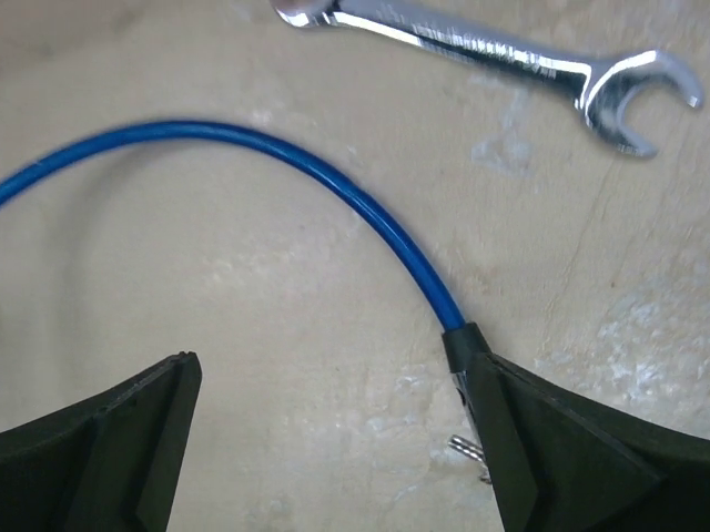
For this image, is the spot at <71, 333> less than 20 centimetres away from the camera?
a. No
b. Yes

a. No

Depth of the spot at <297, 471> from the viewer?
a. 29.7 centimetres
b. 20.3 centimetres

a. 29.7 centimetres

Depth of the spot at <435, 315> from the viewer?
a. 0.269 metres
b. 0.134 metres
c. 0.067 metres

a. 0.269 metres

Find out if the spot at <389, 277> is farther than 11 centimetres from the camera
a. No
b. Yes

b. Yes

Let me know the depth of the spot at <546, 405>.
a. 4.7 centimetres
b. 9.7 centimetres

b. 9.7 centimetres

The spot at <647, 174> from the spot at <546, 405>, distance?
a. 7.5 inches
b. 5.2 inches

a. 7.5 inches

